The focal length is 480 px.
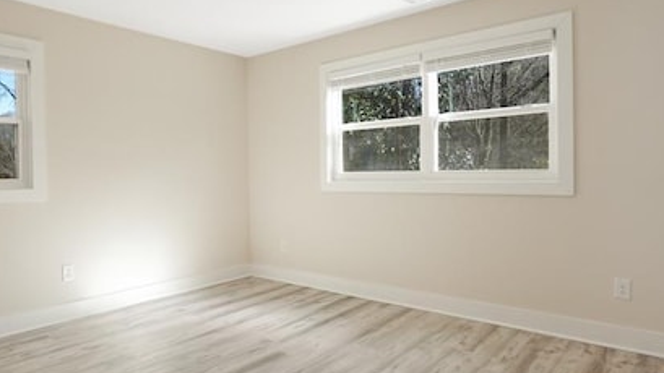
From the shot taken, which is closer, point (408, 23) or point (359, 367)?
point (359, 367)

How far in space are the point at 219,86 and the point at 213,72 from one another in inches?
6.3

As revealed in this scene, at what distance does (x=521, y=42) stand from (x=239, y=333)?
9.35 ft

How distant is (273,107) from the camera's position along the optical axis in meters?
4.91

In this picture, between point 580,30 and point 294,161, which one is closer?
point 580,30

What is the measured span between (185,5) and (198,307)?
242 centimetres

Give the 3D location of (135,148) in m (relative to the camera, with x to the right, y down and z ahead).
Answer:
(-1.72, -0.33, 4.04)

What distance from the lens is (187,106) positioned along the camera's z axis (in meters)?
4.48

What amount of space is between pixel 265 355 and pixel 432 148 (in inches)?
82.3

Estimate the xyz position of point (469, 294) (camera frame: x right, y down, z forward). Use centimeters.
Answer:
(103, 81, 371)

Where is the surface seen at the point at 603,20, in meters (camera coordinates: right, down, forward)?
(1.69, -1.05, 3.13)

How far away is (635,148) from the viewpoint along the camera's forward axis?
3.05 metres

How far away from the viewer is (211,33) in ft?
13.8

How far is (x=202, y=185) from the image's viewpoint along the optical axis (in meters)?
4.63

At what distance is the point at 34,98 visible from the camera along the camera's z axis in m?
3.36

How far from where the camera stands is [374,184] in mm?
4233

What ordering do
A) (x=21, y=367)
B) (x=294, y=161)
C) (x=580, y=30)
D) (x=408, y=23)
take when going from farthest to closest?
1. (x=294, y=161)
2. (x=408, y=23)
3. (x=580, y=30)
4. (x=21, y=367)

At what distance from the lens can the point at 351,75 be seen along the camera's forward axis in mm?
4355

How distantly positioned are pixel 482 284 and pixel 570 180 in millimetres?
966

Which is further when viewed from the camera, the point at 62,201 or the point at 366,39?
the point at 366,39

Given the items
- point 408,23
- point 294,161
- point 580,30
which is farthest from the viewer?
point 294,161

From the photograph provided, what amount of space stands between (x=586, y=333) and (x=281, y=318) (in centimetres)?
208

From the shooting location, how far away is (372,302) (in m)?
4.15
